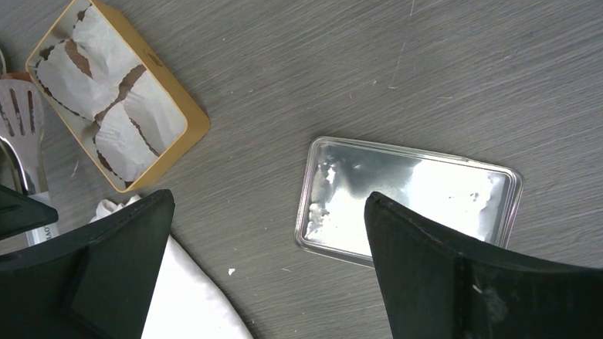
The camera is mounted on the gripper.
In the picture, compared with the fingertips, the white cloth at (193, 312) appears lower.
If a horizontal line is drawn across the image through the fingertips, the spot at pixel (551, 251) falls below it.
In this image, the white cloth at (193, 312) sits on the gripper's left.
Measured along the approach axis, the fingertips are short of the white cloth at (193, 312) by 26 millimeters.
